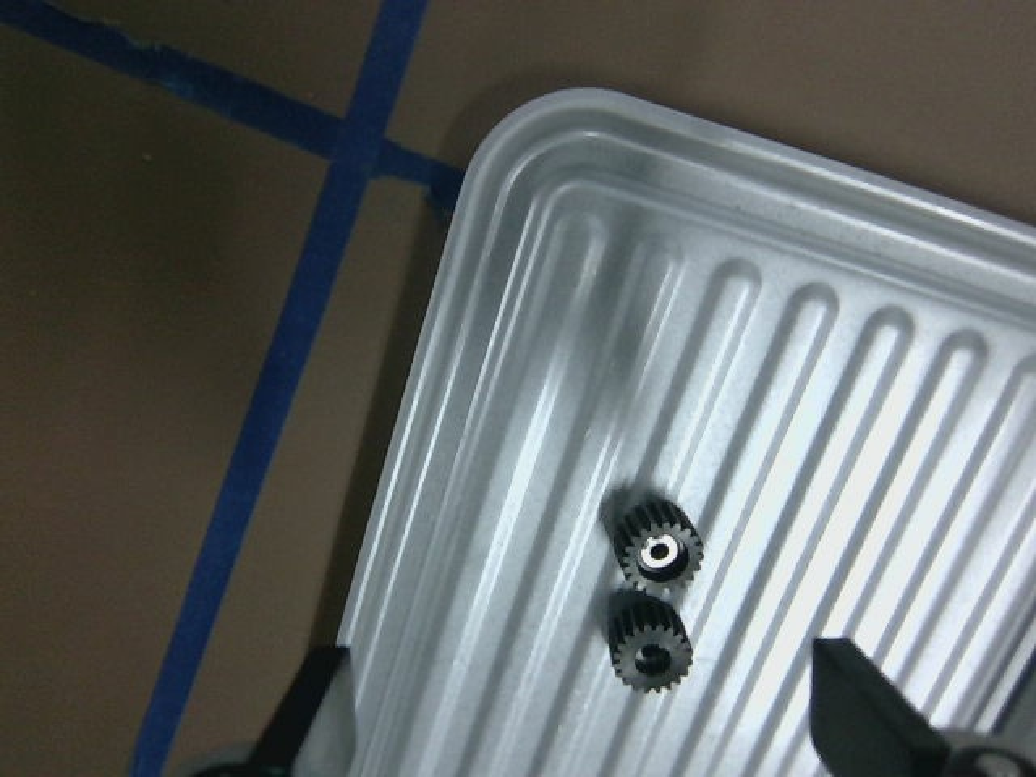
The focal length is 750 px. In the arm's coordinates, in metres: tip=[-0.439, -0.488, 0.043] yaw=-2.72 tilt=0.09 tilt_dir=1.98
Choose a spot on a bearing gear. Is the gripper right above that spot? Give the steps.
Bearing gear: pixel (649, 643)
Going straight down, the gripper lands at: (564, 566)
Error right in the image: about 0.022 m
Error up in the image: about -0.017 m
Image right, in the arm's axes = (cos(yaw), sin(yaw)) = (cos(-2.72), sin(-2.72)) = (-0.912, -0.409)
Image up, in the arm's axes = (-sin(yaw), cos(yaw)) = (0.409, -0.912)
Move = error right * image right + error up * image up = 0.022 * (-0.912, -0.409) + (-0.017) * (0.409, -0.912) = (-0.027, 0.007) m
Target = tip + move = (-0.439, -0.488) + (-0.027, 0.007) = (-0.466, -0.481) m
Length of the move = sqrt((-0.027)^2 + 0.007^2) = 0.028 m
Lined up (within 0.02 m)? 0.028 >= 0.02, so no
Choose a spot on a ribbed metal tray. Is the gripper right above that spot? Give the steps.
Ribbed metal tray: pixel (729, 322)
Going straight down, the gripper lands at: (564, 566)
Error right in the image: about 0.042 m
Error up in the image: about 0.066 m
Image right, in the arm's axes = (cos(yaw), sin(yaw)) = (cos(-2.72), sin(-2.72)) = (-0.912, -0.409)
Image up, in the arm's axes = (-sin(yaw), cos(yaw)) = (0.409, -0.912)
Move = error right * image right + error up * image up = 0.042 * (-0.912, -0.409) + 0.066 * (0.409, -0.912) = (-0.011, -0.077) m
Target = tip + move = (-0.439, -0.488) + (-0.011, -0.077) = (-0.450, -0.565) m
Length of the move = sqrt((-0.011)^2 + (-0.077)^2) = 0.078 m
Lined up (within 0.02 m)? 0.078 >= 0.02, so no
